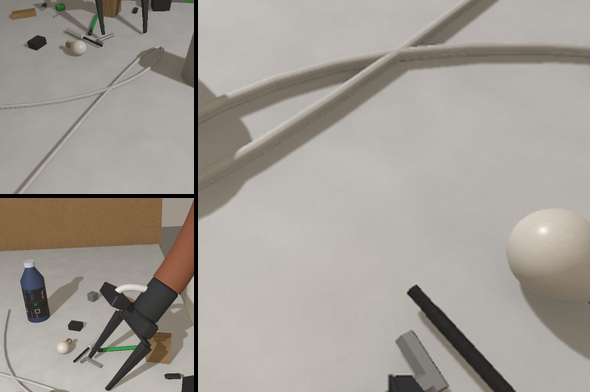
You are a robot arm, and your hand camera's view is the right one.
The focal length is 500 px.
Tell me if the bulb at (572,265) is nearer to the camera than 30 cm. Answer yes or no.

Yes

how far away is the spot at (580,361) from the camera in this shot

About 18 cm

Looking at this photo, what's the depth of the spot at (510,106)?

About 26 cm

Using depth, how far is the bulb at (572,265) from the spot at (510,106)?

About 11 cm

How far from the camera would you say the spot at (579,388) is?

About 17 cm

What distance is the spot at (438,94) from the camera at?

About 25 cm

